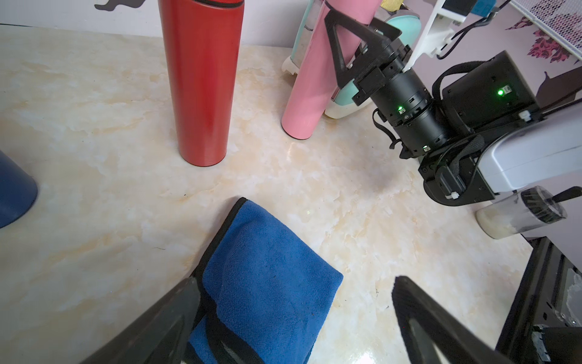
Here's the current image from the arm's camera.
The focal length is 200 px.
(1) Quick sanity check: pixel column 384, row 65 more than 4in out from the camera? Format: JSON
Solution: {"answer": true}
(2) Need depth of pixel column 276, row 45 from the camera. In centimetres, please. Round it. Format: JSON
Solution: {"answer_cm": 58}
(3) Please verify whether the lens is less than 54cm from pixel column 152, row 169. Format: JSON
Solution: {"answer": true}
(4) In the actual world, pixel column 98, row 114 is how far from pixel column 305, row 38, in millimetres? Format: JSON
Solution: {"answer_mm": 368}
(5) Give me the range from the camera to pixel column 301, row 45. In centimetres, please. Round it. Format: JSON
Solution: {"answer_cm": 42}
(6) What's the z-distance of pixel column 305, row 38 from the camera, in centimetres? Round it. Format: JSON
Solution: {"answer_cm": 41}
